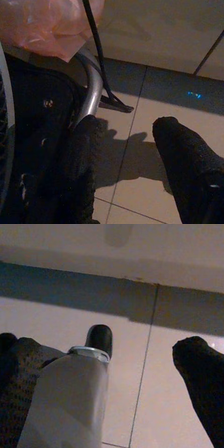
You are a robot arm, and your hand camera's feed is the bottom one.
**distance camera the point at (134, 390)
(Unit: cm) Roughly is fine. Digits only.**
59

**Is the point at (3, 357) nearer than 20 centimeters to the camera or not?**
yes

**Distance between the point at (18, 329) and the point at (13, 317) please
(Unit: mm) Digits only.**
40

